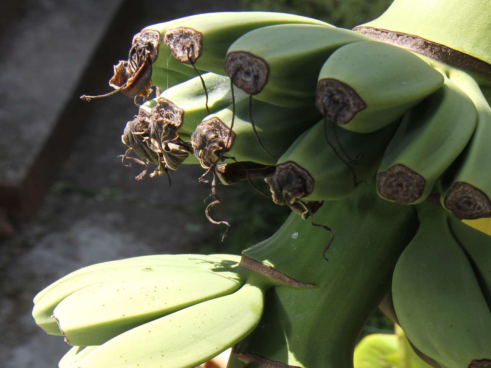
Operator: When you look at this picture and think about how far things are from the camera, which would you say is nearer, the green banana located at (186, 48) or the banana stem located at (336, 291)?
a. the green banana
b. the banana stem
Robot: a
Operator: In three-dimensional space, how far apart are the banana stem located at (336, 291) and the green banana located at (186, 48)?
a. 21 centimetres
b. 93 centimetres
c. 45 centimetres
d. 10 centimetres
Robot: a
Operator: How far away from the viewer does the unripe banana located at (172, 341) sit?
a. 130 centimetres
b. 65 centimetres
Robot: b
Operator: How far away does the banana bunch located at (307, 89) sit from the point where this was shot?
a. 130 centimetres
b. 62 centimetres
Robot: b
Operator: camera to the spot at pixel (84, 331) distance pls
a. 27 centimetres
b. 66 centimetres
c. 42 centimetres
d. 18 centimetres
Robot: b
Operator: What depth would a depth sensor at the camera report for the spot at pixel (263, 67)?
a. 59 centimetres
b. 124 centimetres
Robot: a
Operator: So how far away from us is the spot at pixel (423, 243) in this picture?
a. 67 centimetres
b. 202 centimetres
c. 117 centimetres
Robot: a
